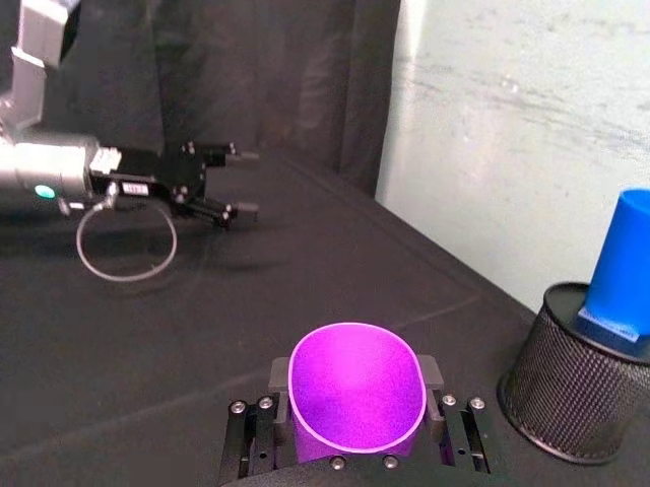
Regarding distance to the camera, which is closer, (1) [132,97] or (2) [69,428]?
(2) [69,428]

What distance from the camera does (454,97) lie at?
83.5 centimetres

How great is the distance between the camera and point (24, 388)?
0.940 ft

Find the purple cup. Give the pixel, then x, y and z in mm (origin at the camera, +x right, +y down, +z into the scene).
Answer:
[355,392], at (14, 64, 171)

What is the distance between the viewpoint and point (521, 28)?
26.64 inches

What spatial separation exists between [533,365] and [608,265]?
85 millimetres

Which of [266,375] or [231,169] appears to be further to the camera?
[231,169]

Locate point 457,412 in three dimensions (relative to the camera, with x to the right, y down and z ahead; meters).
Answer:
(0.046, 0.059, 0.139)

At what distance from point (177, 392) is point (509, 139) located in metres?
0.694

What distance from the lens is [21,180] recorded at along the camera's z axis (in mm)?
336

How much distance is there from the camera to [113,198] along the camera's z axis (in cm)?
34.6

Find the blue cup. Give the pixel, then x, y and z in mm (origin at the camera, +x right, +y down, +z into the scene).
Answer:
(620,264), at (185, 13, 247)

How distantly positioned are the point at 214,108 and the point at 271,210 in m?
0.344

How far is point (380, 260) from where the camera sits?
49.8 centimetres

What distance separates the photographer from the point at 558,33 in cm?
62.4

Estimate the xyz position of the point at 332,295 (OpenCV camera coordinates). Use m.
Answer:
(0.009, 0.054, 0.424)

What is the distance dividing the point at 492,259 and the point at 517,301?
1.277 ft

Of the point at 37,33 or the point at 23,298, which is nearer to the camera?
the point at 37,33

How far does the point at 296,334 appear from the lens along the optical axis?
36.6cm
